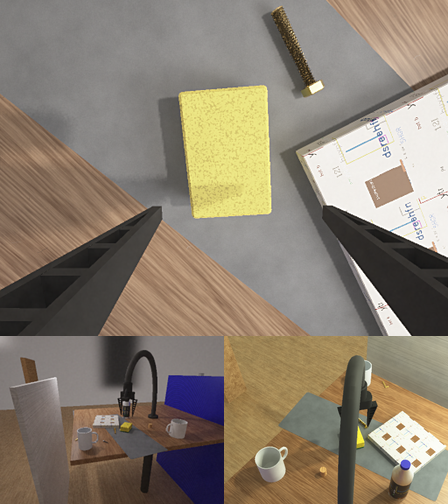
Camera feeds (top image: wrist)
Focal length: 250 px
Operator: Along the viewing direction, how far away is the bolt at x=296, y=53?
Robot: 18.4 centimeters
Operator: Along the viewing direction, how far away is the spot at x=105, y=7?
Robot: 19.0 centimeters
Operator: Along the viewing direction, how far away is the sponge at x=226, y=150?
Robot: 17.3 centimeters
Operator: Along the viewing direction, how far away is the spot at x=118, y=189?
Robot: 22.3 centimeters
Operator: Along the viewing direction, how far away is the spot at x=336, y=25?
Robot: 18.8 centimeters
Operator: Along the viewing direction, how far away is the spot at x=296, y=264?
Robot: 23.4 centimeters
